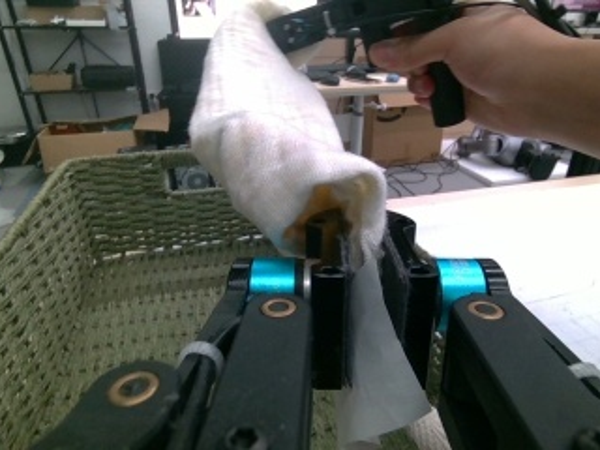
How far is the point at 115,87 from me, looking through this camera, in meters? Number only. 2.661
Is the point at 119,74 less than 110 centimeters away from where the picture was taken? no
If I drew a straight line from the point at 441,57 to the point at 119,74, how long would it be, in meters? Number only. 2.825
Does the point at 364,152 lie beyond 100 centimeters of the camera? yes
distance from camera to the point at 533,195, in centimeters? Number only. 61.8
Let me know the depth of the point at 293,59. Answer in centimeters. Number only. 28.6
